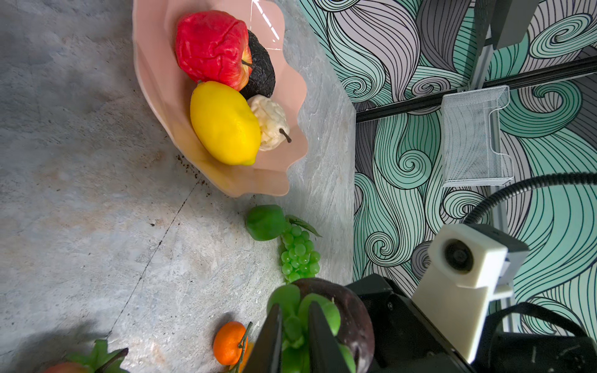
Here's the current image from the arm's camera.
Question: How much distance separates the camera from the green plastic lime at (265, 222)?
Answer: It's 29.0 cm away.

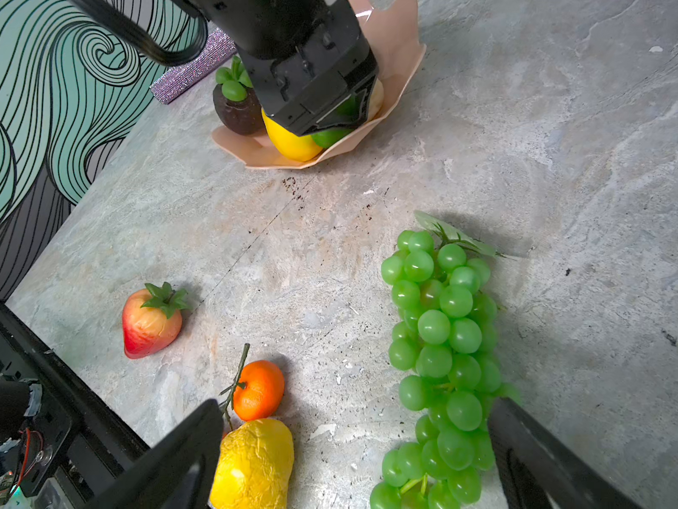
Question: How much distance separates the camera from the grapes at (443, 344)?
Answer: It's 15.6 cm away.

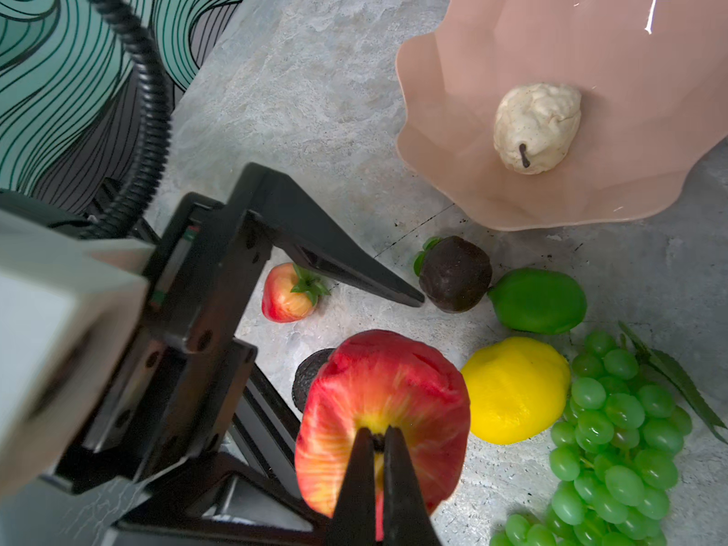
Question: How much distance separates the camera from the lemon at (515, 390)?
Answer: It's 20.2 cm away.

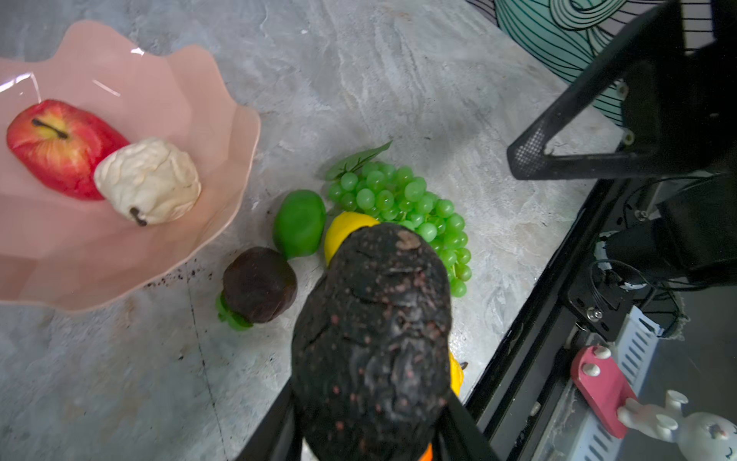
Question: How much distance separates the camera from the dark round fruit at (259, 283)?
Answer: It's 20.1 cm away.

